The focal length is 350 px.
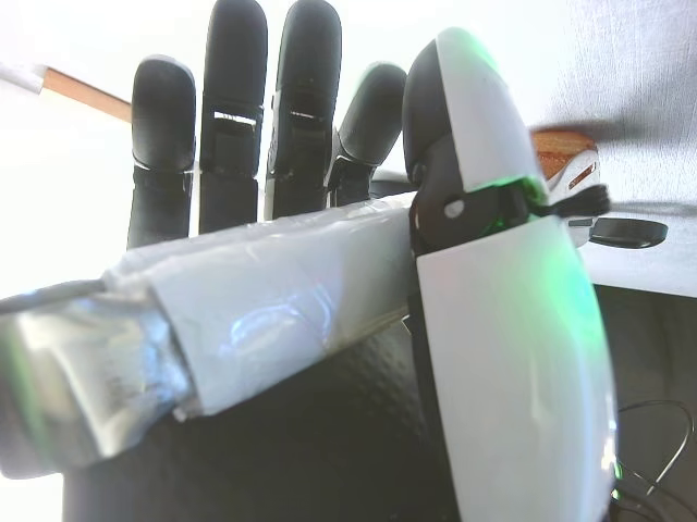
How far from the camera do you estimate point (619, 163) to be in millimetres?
179

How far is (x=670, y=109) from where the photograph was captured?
131 millimetres

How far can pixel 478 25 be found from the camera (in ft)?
0.386

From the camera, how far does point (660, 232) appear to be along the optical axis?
0.210 meters

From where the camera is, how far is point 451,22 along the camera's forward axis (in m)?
0.119

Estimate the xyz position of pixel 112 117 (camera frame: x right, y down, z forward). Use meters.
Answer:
(-0.177, -0.121, 0.249)

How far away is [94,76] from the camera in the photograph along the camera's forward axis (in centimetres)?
21.7

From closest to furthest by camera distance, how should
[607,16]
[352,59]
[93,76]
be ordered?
[607,16] < [352,59] < [93,76]

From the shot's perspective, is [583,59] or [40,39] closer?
[583,59]

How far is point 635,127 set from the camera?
0.148m

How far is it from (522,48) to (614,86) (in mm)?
42

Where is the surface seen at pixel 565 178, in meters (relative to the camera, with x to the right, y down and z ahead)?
(0.104, -0.049, 0.164)

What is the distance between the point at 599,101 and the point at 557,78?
23 mm

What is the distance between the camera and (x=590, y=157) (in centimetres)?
16.5

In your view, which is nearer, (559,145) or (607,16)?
(607,16)

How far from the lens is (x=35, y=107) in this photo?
0.266 m

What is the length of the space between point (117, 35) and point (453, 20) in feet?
0.553

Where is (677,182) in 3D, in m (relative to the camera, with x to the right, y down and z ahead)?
(0.180, -0.054, 0.179)

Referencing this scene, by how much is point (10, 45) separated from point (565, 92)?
31.2cm

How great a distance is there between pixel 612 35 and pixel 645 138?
0.228ft

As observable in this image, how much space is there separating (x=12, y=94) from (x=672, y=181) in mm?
460

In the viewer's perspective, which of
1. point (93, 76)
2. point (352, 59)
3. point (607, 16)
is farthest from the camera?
point (93, 76)
